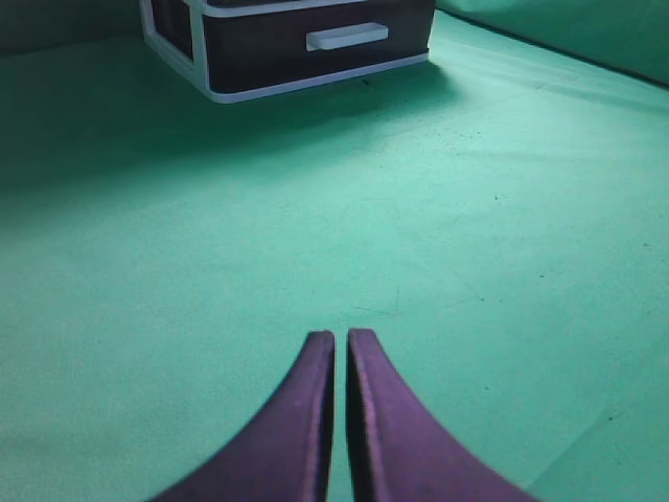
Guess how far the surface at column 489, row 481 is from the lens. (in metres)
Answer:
The depth of the surface at column 489, row 481 is 0.068 m.
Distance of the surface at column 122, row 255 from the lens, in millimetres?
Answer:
From the viewpoint of this photo, the surface at column 122, row 255 is 372 mm away.
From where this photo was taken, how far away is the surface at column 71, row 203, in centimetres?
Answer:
The distance between the lens and the surface at column 71, row 203 is 41.6 cm.
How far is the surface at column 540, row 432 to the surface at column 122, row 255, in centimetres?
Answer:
The actual distance between the surface at column 540, row 432 and the surface at column 122, row 255 is close to 29.5 cm.
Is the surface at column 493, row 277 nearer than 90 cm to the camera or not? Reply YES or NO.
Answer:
YES
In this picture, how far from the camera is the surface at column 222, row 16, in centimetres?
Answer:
Measured from the camera, the surface at column 222, row 16 is 52.7 cm away.
